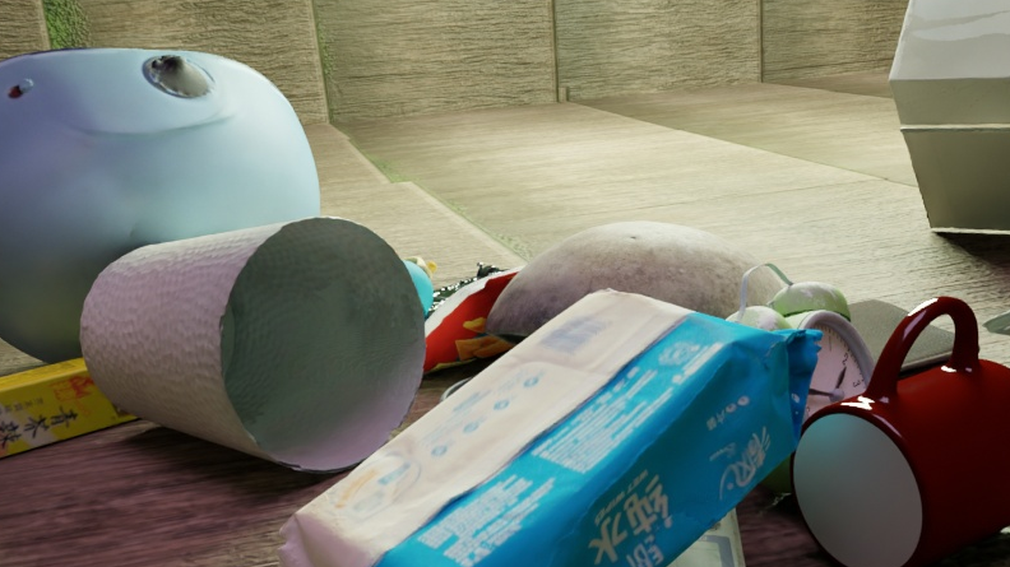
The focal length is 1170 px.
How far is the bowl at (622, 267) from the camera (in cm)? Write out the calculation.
Edge pixels: (500, 293), (755, 263)
True span ≈ 13.9 cm
Span in the image = √((755 - 500)² + (293 - 263)²) = 257 px
Depth = focal length × true span / span in the image = 1170 × 13.9 / 257 = 63.3 cm
